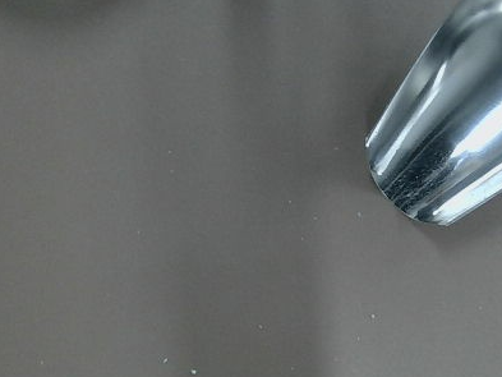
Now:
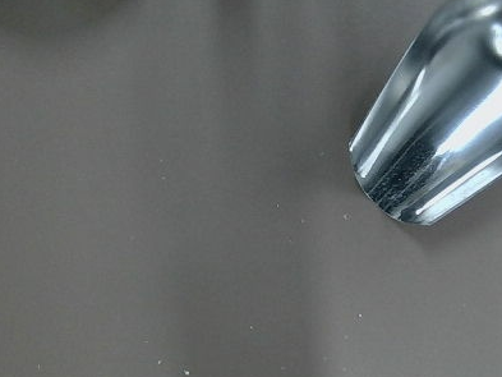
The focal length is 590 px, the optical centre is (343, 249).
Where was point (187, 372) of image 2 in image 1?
[193, 371]
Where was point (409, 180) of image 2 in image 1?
[426, 178]
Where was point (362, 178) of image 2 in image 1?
[378, 175]
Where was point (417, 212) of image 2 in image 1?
[434, 212]
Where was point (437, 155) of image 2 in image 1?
[455, 153]
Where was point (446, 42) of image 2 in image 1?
[469, 35]
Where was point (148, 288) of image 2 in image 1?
[154, 284]
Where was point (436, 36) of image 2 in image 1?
[458, 28]
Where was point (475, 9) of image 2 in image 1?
[500, 1]
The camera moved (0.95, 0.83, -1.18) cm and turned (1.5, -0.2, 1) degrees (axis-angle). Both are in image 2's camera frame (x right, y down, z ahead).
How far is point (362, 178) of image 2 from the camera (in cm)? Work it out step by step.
Same point in image 1: (378, 175)
Lens distortion: small
Corrected for the turn = (378, 175) rotated by (-1.5, 0.2, -1) degrees = (379, 190)
Disparity in x = 379 - 362 = 17 px
Pixels from centre = 379 - 343 = 36 px
Depth = (focal length * move right - pixels from centre * move ahead) / disparity = (590 * 0.95 - 36 * (-1.18)) / 17 = (560.5 - (-42.48)) / 17 = 602.98 / 17 = 35.5 cm
